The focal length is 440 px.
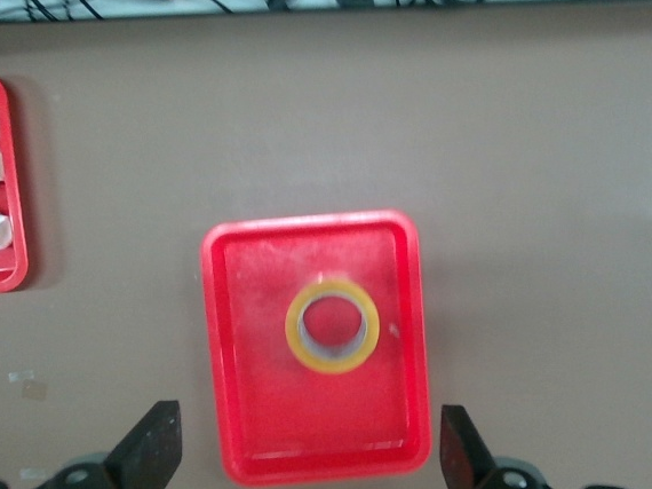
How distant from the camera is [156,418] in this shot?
0.448 feet

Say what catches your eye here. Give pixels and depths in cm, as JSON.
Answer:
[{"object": "tray", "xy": [249, 424], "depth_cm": 58.0}]

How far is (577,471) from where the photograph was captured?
0.579 metres

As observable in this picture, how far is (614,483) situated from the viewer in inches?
22.79

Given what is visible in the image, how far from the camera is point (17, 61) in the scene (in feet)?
1.849

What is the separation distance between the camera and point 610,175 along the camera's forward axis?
560 millimetres

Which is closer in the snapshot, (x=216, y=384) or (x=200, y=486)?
(x=216, y=384)

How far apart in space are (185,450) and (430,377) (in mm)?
338

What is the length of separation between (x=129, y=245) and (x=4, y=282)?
14.9 centimetres

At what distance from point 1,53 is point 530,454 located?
0.852 meters

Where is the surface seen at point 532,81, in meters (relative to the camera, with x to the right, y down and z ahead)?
(0.264, -0.208, 0.556)

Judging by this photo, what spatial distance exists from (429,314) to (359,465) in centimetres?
21.3

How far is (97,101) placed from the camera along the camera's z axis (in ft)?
1.853

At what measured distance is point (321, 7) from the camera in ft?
1.803

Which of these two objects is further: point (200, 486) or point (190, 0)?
point (200, 486)

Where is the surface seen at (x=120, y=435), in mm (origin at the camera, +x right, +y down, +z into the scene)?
(-270, 252, 585)

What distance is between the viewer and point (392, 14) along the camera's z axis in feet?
1.819
